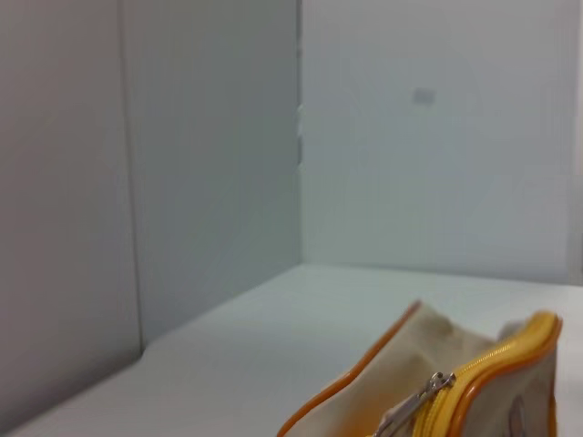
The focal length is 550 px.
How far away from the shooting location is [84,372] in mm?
509

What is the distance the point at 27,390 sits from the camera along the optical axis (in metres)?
0.457

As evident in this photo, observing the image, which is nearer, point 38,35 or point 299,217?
point 38,35

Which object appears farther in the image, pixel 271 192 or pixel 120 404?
pixel 271 192

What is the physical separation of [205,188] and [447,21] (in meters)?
0.415

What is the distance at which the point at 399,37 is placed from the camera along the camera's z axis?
808 millimetres

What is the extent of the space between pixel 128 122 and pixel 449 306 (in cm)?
43.4

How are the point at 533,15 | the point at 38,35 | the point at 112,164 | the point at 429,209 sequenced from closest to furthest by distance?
the point at 38,35
the point at 112,164
the point at 533,15
the point at 429,209

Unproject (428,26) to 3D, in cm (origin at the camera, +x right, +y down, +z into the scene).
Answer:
(20.2, -27.4, 78.9)

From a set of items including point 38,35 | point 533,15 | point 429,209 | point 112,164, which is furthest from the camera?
point 429,209

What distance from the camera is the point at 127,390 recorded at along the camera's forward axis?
0.491 metres

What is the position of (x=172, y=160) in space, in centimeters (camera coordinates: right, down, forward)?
(-12.4, -6.6, 61.0)

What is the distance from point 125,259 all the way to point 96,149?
112mm

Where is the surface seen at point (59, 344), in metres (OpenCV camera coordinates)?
(-0.195, 0.107, 0.485)

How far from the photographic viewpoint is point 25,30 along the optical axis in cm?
43.9

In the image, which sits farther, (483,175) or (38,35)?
(483,175)

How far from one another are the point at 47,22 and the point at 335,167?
509 millimetres

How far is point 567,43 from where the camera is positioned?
2.387 ft

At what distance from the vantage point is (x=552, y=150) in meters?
0.758

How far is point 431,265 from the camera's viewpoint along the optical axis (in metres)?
0.846

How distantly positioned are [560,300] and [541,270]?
0.320ft

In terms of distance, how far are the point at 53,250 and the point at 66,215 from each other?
33 mm

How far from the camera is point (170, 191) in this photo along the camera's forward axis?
61.0cm
